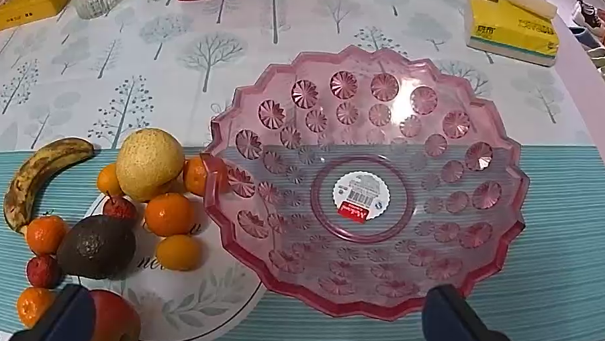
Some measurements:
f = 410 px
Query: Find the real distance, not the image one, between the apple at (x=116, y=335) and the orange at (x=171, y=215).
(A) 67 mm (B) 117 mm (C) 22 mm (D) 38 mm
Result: B
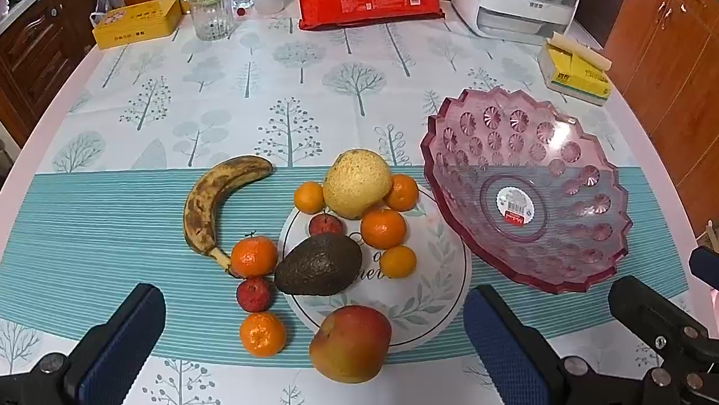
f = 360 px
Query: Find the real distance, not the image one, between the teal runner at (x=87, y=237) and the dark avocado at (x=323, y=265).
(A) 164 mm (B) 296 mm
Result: B
